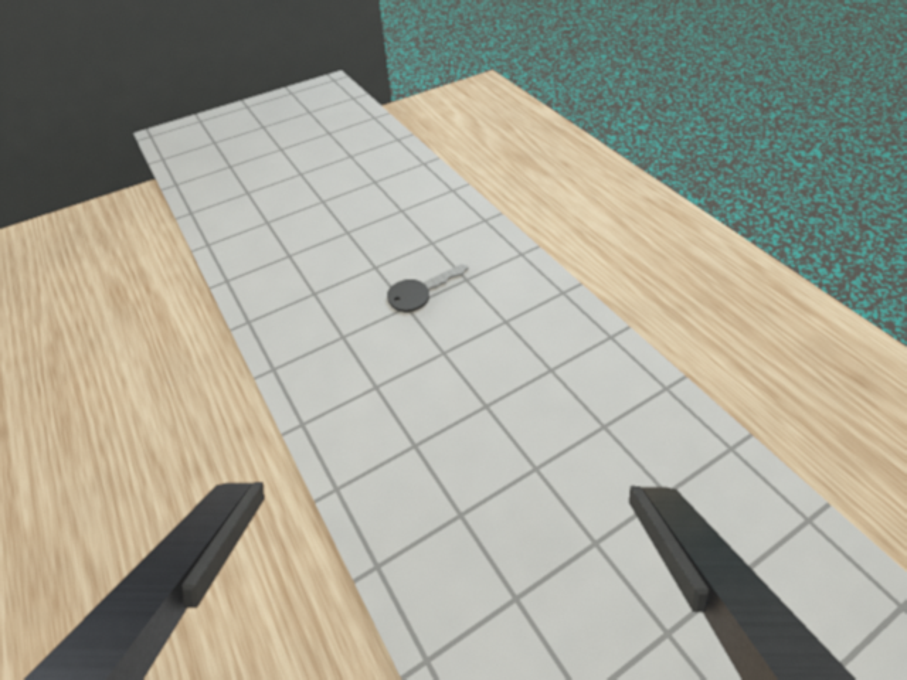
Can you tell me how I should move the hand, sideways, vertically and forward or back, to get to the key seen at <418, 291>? left: 1.9 cm / up: 0.3 cm / forward: 24.8 cm
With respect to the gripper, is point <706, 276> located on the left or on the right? right
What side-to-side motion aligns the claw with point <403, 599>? left: 2.0 cm
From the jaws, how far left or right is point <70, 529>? left: 18.0 cm
